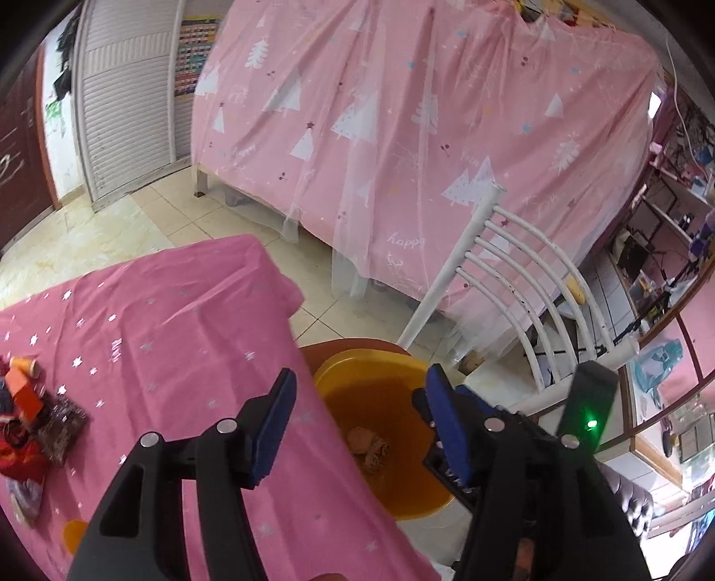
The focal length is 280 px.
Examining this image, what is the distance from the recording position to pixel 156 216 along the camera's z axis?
1313 millimetres

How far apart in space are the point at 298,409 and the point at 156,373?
12.2 centimetres

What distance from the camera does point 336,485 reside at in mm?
162

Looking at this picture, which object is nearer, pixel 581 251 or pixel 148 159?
pixel 581 251

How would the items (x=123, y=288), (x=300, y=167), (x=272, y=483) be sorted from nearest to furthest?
1. (x=272, y=483)
2. (x=123, y=288)
3. (x=300, y=167)

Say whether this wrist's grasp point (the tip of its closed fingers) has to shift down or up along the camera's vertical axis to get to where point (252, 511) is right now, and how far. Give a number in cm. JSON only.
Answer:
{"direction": "down", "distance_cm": 10.3}

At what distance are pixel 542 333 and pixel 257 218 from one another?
144.5 cm

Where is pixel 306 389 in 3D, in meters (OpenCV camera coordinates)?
(-0.041, 0.066, 0.205)

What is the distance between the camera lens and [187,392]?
17.3cm

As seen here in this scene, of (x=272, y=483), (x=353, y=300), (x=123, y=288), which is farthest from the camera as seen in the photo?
(x=353, y=300)

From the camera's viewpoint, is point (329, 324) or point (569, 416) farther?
point (329, 324)

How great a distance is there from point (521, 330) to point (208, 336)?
45.7 cm

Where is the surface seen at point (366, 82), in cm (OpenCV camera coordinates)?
(2.7, -82.1, 76.7)

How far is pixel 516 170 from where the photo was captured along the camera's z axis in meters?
0.746

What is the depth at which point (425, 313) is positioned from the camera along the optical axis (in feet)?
1.921

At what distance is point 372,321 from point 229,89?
1391mm

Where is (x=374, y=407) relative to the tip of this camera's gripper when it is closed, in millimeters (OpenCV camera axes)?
(27, 147, 333)

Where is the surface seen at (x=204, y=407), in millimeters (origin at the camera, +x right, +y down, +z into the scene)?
(-115, 77, 171)

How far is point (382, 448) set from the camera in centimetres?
46.4

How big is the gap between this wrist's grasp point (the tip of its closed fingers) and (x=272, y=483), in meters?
0.107

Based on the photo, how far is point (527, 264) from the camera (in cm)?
75.4

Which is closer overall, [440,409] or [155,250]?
[440,409]

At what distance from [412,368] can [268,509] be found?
0.280 m

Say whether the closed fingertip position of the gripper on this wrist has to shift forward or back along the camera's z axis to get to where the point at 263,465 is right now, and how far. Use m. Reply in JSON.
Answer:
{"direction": "back", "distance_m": 0.062}

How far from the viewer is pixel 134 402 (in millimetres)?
151

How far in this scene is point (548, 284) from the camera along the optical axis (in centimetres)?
72.2

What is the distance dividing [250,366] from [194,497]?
115 mm
